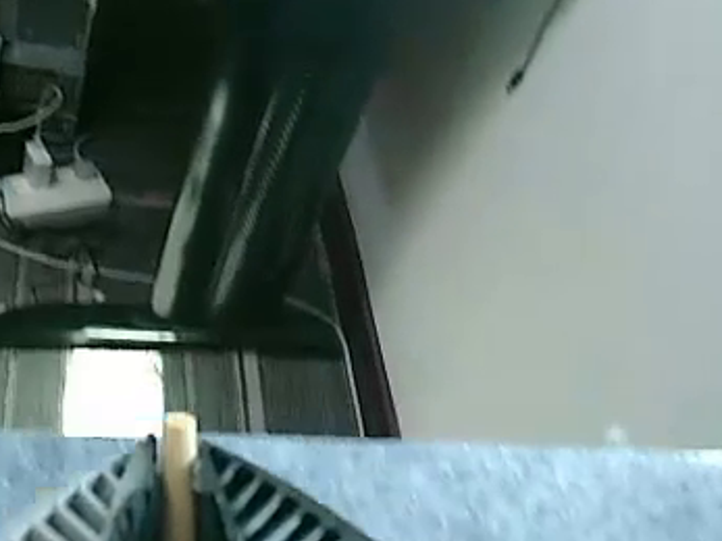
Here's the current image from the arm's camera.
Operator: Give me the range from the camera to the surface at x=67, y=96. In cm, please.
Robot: 131.7
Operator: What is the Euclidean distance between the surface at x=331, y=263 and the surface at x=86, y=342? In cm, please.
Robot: 38.4
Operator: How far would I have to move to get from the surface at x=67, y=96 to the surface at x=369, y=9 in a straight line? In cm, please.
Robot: 61.5
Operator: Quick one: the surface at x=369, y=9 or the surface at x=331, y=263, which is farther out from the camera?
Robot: surface at x=331, y=263
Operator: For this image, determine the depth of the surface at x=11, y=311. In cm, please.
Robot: 116.7
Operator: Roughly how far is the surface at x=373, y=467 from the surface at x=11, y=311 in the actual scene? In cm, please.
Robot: 90.7
